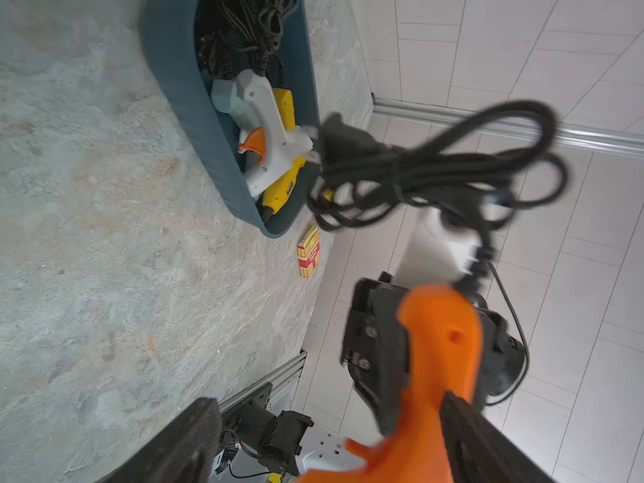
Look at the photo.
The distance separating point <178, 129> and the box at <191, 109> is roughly 46mm.
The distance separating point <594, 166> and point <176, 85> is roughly 910mm.
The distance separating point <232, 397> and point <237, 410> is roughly 27mm.
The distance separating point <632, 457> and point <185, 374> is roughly 972mm.
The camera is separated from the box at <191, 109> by 228mm.
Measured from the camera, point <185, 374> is 354mm away.
